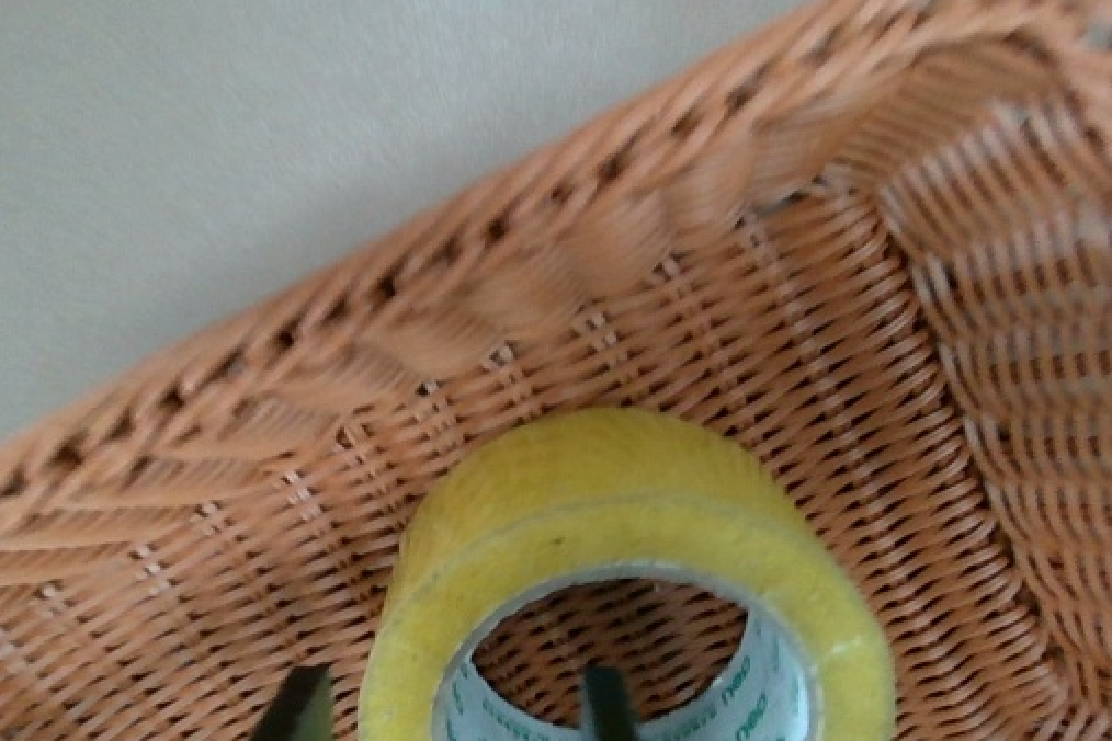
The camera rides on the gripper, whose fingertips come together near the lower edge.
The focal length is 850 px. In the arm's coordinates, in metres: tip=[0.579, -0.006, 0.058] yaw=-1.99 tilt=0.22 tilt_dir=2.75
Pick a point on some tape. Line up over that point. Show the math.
Tape: pixel (619, 514)
Going straight down, the gripper lands at: (455, 691)
Error right in the picture ≈ 0.032 m
Error up in the picture ≈ 0.038 m
Picture right, in the arm's axes = (cos(yaw), sin(yaw)) = (cos(-1.99), sin(-1.99)) = (-0.407, -0.913)
Picture up, in the arm's axes = (-sin(yaw), cos(yaw)) = (0.913, -0.407)
Move = error right × picture right + error up × picture up = 0.032 × (-0.407, -0.913) + 0.038 × (0.913, -0.407) = (0.022, -0.045) m
Target = tip + move = (0.579, -0.006) + (0.022, -0.045) = (0.601, -0.051) m
Length of the move = √(0.022² + (-0.045)²) = 0.050 m
Lined up already (within 0.02 m)? 0.050 ≥ 0.02, so no
